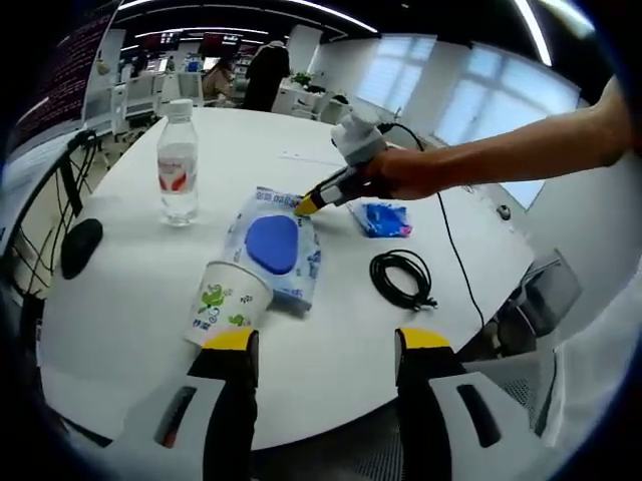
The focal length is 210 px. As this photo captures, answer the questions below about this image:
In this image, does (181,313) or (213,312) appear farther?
(181,313)

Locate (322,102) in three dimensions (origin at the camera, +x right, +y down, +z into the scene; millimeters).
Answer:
(-75, -2118, 2808)

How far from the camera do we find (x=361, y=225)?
0.405 m

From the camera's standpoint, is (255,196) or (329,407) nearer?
(329,407)

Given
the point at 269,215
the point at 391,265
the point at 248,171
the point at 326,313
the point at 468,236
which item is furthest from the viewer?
the point at 468,236

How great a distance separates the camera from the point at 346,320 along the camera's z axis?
9.60 inches

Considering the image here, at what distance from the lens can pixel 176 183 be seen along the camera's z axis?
20.6cm

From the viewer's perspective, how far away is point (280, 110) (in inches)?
100.43

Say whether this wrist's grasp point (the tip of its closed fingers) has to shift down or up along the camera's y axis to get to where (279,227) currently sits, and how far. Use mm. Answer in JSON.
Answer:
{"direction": "up", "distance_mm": 66}

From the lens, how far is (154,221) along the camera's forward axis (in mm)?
239

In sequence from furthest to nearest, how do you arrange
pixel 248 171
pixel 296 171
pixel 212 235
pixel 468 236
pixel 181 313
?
1. pixel 468 236
2. pixel 296 171
3. pixel 248 171
4. pixel 212 235
5. pixel 181 313

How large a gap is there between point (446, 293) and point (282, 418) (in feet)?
1.117

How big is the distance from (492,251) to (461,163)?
59.9cm

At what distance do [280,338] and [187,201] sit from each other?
209 millimetres

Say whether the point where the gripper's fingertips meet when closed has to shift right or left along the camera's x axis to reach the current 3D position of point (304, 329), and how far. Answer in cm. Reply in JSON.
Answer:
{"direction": "left", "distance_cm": 2.3}

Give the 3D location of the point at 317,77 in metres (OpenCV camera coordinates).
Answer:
(-0.293, -4.797, 4.965)

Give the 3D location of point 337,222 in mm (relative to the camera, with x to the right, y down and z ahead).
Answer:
(18, -29, 385)

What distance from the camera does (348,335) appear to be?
0.228 m

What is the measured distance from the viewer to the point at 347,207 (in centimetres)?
43.5

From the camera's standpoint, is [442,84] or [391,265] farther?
[442,84]

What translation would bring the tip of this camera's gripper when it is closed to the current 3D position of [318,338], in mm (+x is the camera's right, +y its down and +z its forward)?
(-7, 58, 91)

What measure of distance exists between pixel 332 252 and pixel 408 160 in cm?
17.3

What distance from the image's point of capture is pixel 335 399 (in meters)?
0.166

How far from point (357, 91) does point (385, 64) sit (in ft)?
2.986

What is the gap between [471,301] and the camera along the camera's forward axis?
350 mm

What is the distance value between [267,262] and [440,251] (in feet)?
1.289

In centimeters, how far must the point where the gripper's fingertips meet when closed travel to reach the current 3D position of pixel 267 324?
11.1
